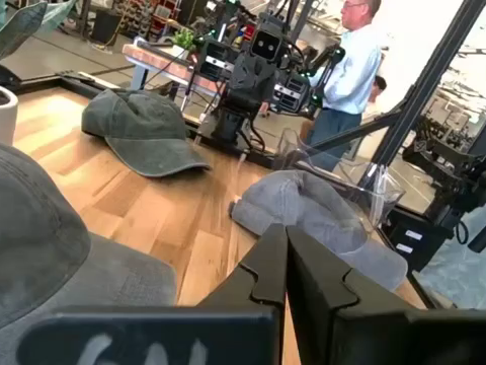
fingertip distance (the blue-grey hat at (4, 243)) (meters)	0.191
